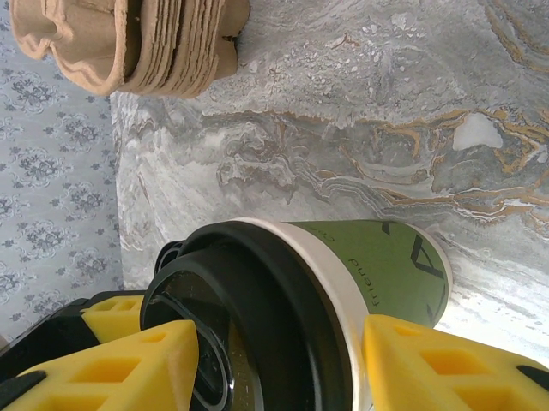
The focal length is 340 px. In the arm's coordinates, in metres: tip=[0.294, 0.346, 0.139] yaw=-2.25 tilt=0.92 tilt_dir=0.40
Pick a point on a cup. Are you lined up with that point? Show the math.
Cup: at (377, 265)
Where the gripper would land, going straight down: (279, 332)
Error right in the picture: about 0.001 m
Error up in the picture: about 0.011 m
Picture right, in the arm's axes = (cos(yaw), sin(yaw)) = (cos(-2.25), sin(-2.25)) = (-0.628, -0.778)
Picture up, in the arm's axes = (-sin(yaw), cos(yaw)) = (0.778, -0.628)
Move = error right * picture right + error up * picture up = 0.001 * (-0.628, -0.778) + 0.011 * (0.778, -0.628) = (0.008, -0.008) m
Target = tip + move = (0.294, 0.346) + (0.008, -0.008) = (0.302, 0.338) m
Distance to move = sqrt(0.008^2 + (-0.008)^2) = 0.011 m
Lined up (within 0.02 m)? 0.011 < 0.02, so yes
